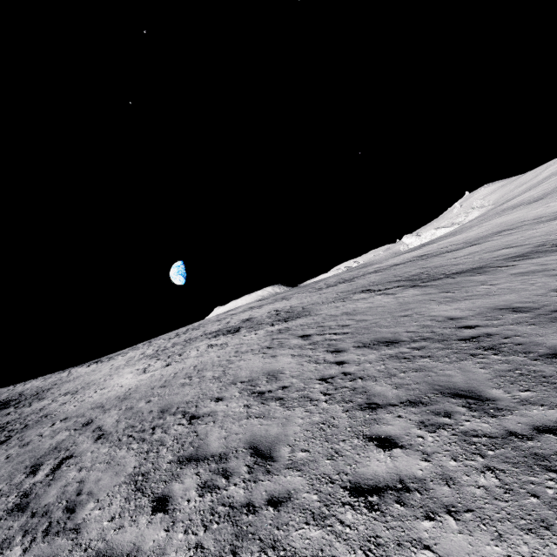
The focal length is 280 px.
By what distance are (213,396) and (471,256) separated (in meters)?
23.2

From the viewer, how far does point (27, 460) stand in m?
9.54

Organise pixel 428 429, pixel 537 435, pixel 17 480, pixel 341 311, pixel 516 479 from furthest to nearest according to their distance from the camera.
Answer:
pixel 341 311
pixel 17 480
pixel 428 429
pixel 537 435
pixel 516 479

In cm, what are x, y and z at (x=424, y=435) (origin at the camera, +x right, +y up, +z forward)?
(244, -263, 466)

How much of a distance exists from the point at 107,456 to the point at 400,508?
7.75 meters

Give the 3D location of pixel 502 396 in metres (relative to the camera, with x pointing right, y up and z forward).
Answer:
(4.06, -2.14, 5.05)

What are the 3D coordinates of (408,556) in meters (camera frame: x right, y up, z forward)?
(1.39, -2.98, 2.98)

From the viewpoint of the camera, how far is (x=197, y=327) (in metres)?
48.2

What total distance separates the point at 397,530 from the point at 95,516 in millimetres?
5466

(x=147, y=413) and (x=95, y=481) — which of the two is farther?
(x=147, y=413)

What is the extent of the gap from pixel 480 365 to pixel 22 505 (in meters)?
11.1

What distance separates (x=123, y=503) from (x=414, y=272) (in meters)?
24.0

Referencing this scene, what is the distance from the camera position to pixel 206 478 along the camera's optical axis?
5.32 meters

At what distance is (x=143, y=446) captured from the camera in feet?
24.7

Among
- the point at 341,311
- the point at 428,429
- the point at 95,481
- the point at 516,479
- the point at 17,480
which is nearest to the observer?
the point at 516,479

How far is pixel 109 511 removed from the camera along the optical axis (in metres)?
5.28

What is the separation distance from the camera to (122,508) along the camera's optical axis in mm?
5230

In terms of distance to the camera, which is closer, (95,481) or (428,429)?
(428,429)

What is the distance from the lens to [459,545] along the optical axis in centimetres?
294

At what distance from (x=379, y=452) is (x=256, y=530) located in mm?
2200

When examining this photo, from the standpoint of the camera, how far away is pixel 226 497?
4660 millimetres

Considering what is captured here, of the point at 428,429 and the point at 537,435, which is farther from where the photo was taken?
the point at 428,429

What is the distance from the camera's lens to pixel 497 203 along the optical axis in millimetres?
77188
